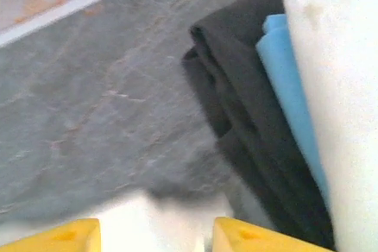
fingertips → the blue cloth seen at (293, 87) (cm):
9.0
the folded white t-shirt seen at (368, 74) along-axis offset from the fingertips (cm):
3.9
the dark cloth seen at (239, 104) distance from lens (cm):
18.3
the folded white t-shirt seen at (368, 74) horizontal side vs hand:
right
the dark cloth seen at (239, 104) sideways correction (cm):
right 4.5
